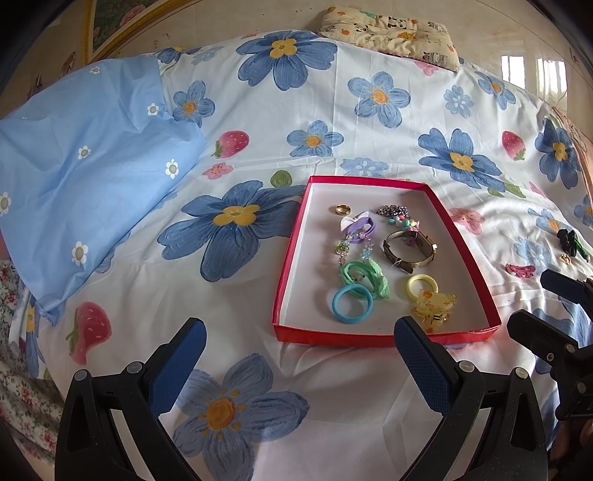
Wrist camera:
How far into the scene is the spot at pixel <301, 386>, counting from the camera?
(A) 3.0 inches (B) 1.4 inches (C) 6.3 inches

(C)

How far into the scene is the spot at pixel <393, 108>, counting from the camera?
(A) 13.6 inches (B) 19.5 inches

(B)

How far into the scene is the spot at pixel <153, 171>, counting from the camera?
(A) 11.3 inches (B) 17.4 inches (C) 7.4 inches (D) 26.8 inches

(B)

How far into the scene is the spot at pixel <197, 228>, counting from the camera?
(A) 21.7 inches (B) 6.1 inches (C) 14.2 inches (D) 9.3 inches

(C)

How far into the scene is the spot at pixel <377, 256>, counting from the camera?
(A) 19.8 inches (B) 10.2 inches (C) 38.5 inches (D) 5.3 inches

(B)

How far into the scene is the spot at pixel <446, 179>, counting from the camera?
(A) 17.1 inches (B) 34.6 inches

(A)

